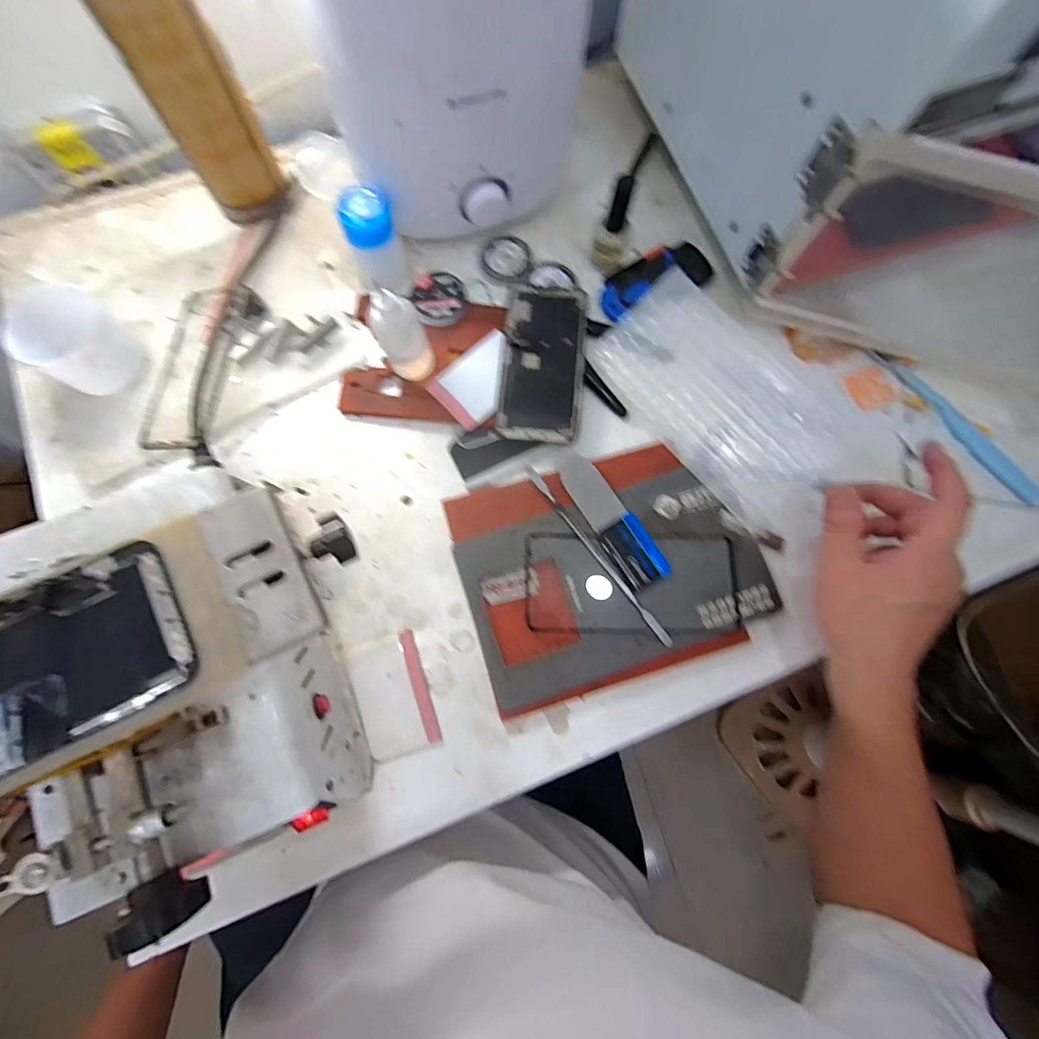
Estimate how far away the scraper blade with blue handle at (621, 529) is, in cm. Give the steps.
Edge pixels: (562, 456), (657, 582)
Real span parallel to the image plane ≈ 12.2 cm
Span in the image = √((657 − 562)² + (582 − 456)²) = 158 px
Focal length ≈ 480 px
Depth = focal length × real span ÷ span in the image = 480 × 12.2 ÷ 158 = 37.1 cm
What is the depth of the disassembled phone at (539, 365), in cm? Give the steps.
Edge pixels: (549, 289), (533, 442)
Real span parallel to the image plane ≈ 13.0 cm
Span in the image = √((549 − 533)² + (442 − 289)²) = 154 px
Depth = focal length × real span ÷ span in the image = 480 × 13.0 ÷ 154 = 40.5 cm
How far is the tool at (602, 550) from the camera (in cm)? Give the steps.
Edge pixels: (530, 469), (672, 646)
Real span parallel to the image plane ≈ 17.3 cm
Span in the image = √((672 − 530)² + (646 − 469)²) = 227 px
Depth = focal length × real span ÷ span in the image = 480 × 17.3 ÷ 227 = 36.6 cm
